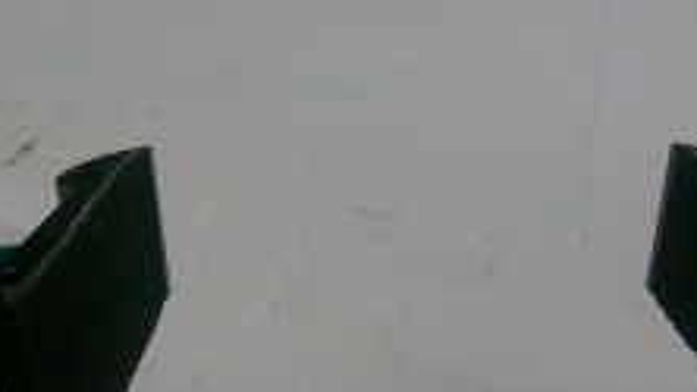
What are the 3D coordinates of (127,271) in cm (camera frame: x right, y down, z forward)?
(-3.1, 1.1, 9.7)

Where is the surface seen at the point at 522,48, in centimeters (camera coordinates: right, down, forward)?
(7.3, -6.2, 28.7)

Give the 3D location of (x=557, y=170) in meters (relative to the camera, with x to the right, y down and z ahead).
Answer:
(0.066, -0.008, 0.216)

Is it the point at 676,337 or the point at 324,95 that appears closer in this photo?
the point at 676,337

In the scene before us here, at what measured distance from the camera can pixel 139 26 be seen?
12.97 inches

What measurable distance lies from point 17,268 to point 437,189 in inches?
5.99

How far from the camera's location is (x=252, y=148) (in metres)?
0.24

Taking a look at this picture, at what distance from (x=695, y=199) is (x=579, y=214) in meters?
0.10

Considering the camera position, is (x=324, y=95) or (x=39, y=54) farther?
(x=39, y=54)

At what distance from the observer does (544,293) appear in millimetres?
174

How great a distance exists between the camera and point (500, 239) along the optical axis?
19.1 centimetres

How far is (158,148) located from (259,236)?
0.06m

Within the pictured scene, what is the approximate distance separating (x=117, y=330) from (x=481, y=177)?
14.6 cm

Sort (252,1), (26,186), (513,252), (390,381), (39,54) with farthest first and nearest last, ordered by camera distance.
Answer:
(252,1) > (39,54) > (26,186) > (513,252) > (390,381)

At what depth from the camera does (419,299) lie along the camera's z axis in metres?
0.17

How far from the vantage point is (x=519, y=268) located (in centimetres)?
18.2

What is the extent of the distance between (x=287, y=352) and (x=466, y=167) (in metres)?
0.09

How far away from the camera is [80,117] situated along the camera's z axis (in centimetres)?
26.1

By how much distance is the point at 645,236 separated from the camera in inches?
7.44

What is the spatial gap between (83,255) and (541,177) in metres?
0.16

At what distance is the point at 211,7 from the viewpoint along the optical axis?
1.129 ft

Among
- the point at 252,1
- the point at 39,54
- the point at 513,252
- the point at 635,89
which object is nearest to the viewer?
the point at 513,252

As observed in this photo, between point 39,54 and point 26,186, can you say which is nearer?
point 26,186
